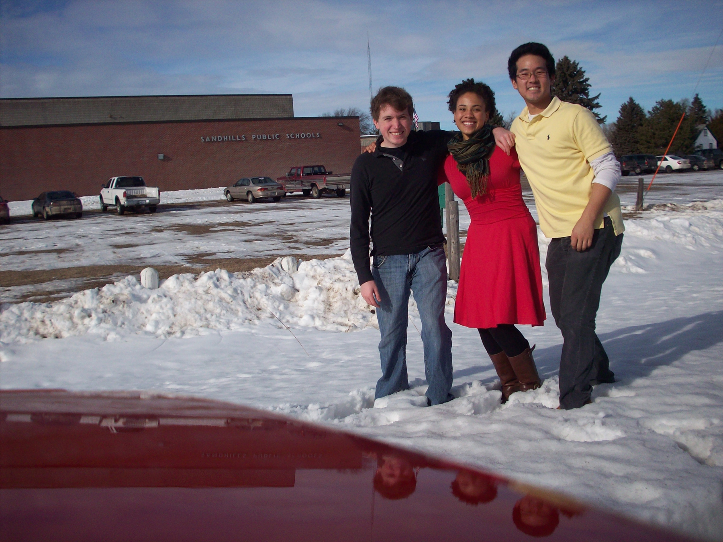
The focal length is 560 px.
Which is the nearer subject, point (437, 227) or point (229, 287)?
point (437, 227)

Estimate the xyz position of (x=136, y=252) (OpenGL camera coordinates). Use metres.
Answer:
(-4.97, 0.41, -12.46)

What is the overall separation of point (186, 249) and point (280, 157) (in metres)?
31.9

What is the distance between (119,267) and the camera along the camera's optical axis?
34.3 ft

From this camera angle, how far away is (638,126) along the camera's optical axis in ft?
185

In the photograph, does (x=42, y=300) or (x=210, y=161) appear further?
(x=210, y=161)

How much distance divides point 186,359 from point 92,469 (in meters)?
4.08

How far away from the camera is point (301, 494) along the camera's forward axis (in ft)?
4.22

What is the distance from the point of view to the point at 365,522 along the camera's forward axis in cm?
118

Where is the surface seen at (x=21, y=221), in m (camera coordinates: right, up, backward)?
(-14.14, 2.05, -23.42)

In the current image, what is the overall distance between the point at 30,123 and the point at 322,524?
53.0 m

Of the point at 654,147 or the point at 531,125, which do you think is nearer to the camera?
the point at 531,125

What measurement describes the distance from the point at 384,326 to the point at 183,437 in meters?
2.02

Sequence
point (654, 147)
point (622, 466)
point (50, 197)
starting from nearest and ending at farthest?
point (622, 466) < point (50, 197) < point (654, 147)

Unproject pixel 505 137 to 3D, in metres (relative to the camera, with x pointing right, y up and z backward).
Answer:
(0.82, 0.76, -3.20)

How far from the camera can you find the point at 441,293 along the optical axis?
341 cm

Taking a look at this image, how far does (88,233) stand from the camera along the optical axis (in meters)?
17.1

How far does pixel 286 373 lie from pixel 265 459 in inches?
131

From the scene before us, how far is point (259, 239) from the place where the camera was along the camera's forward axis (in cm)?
1418

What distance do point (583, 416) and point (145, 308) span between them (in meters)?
4.86

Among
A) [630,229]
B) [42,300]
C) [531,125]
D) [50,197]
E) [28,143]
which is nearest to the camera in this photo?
[531,125]

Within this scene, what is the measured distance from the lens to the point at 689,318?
5426 millimetres

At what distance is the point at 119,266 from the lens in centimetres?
1055
